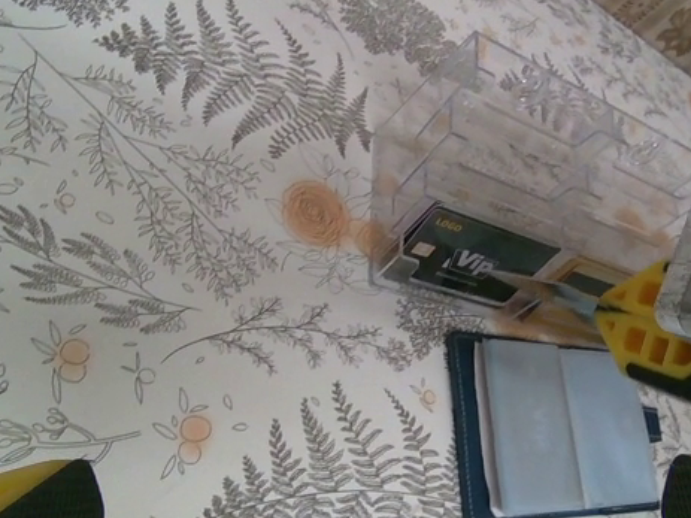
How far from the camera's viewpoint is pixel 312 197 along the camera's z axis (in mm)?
322

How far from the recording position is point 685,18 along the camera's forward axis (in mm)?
628

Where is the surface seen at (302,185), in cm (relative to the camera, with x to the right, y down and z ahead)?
(-2.3, -4.0, 32.1)

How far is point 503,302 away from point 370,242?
0.09 metres

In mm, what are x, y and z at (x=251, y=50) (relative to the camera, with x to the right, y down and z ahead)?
(-54, -121, 340)

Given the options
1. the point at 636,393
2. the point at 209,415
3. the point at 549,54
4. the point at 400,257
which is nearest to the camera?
the point at 209,415

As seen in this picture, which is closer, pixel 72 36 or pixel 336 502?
pixel 336 502

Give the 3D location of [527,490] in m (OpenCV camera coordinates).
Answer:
(0.098, 0.124, 0.304)

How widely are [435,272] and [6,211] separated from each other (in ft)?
0.68

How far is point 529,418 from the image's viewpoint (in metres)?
0.32

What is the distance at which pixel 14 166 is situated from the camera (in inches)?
9.91

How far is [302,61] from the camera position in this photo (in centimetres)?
35.6

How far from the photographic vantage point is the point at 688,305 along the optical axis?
0.14 m

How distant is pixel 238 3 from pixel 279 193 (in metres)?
0.12

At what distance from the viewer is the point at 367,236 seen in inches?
13.01

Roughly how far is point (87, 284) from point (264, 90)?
0.15m

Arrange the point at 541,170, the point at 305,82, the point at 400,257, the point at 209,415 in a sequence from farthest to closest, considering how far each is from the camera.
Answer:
the point at 541,170, the point at 305,82, the point at 400,257, the point at 209,415

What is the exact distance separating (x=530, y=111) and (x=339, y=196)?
19.3 cm

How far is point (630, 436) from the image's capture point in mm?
358

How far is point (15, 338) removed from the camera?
22.8cm

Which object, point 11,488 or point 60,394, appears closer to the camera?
point 11,488

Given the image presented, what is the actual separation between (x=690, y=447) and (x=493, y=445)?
195 mm

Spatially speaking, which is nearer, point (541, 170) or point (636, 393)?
point (636, 393)
